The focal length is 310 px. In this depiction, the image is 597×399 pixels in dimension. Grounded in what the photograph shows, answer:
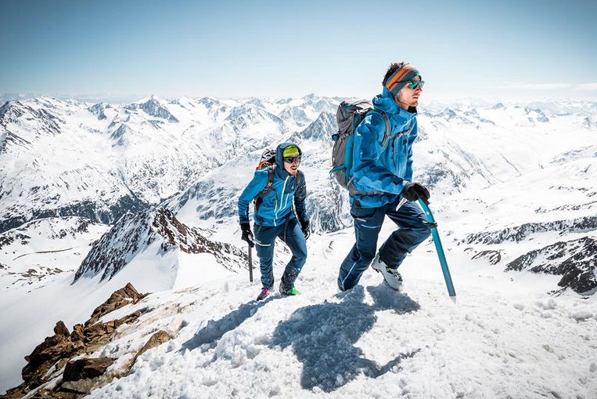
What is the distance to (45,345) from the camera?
11205 millimetres

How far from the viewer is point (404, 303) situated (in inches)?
236

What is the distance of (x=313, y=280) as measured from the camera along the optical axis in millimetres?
8351

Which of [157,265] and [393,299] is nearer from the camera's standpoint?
[393,299]

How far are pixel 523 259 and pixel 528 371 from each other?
61591mm

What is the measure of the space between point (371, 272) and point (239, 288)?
13.1 feet

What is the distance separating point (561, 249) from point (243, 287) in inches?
2286

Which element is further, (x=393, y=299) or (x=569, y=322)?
(x=393, y=299)

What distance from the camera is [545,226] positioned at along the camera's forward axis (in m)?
71.3

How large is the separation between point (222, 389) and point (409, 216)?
160 inches

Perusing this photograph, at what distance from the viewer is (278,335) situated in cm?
537

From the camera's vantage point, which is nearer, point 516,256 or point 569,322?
point 569,322

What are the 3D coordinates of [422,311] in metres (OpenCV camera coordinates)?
(2.29, 2.05, 5.67)

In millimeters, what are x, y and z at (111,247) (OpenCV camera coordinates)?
(-33712, 8531, 57193)

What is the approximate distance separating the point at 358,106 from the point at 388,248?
283 centimetres

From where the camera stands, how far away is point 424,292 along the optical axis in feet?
21.1

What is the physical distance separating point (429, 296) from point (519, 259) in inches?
2401

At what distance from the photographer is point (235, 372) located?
4551 mm

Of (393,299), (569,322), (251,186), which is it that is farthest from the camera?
(251,186)

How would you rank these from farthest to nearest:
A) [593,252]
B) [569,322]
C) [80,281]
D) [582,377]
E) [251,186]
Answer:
1. [80,281]
2. [593,252]
3. [251,186]
4. [569,322]
5. [582,377]

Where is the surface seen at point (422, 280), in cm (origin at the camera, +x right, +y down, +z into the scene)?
(304, 196, 751)

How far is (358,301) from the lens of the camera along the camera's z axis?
247 inches

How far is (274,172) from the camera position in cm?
731
